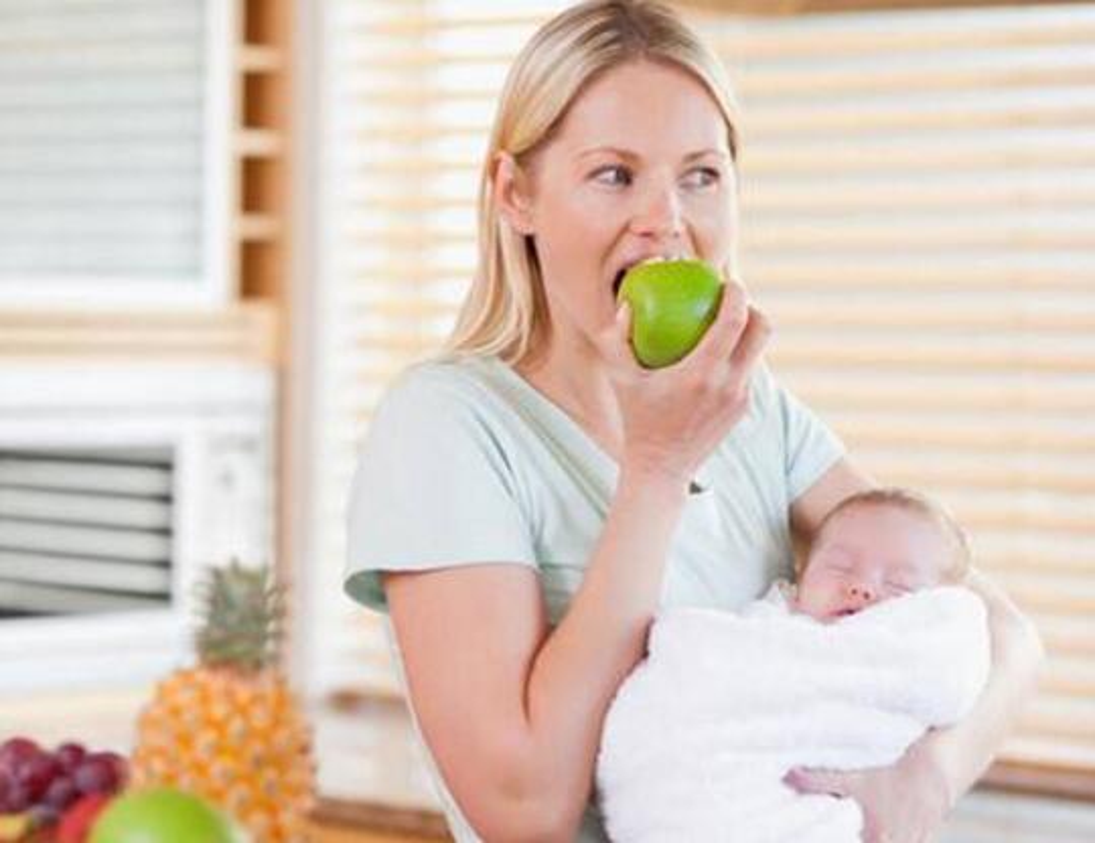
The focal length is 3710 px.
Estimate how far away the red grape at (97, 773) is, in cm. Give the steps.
Endpoints: (71, 774), (124, 774)
Physical span ≈ 3.7 cm
Span in the image = 124 - 71 = 53 px
Depth = focal length * physical span / span in the image = 3710 * 3.7 / 53 = 259.0 cm
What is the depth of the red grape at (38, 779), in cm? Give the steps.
Endpoints: (52, 755), (24, 796)
Physical span ≈ 3.5 cm
Span in the image = sqrt((52 - 24)^2 + (796 - 755)^2) = 50 px
Depth = focal length * physical span / span in the image = 3710 * 3.5 / 50 = 259.7 cm
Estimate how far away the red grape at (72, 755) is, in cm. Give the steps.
Endpoints: (58, 765), (83, 745)
Physical span ≈ 2.3 cm
Span in the image = sqrt((83 - 58)^2 + (765 - 745)^2) = 32 px
Depth = focal length * physical span / span in the image = 3710 * 2.3 / 32 = 266.7 cm
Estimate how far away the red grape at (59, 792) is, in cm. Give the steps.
Endpoints: (44, 807), (72, 780)
Physical span ≈ 2.7 cm
Span in the image = sqrt((72 - 44)^2 + (807 - 780)^2) = 39 px
Depth = focal length * physical span / span in the image = 3710 * 2.7 / 39 = 256.8 cm
